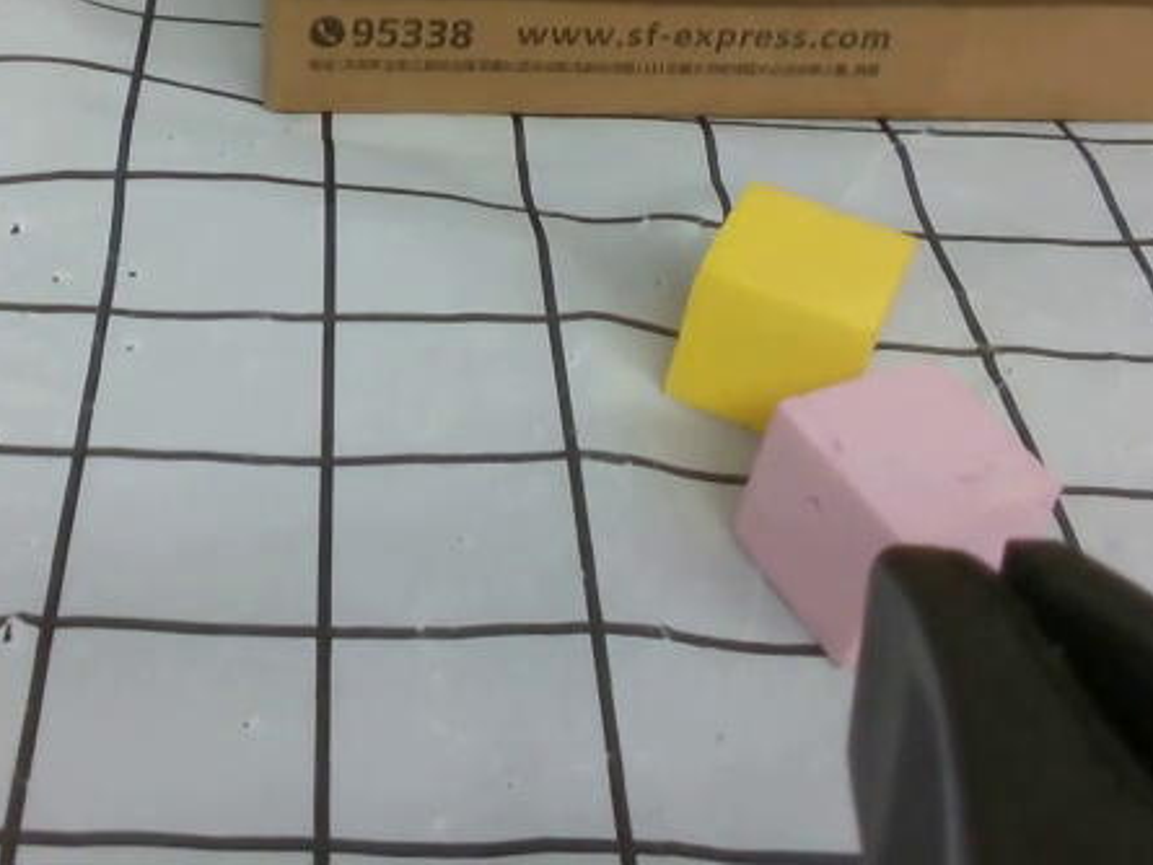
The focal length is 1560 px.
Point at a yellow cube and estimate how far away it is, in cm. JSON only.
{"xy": [786, 301], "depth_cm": 30.0}
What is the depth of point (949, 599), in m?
0.10
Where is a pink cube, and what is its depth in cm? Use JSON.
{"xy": [890, 506], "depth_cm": 26.2}
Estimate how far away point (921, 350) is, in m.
0.34
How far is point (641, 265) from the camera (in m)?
0.35
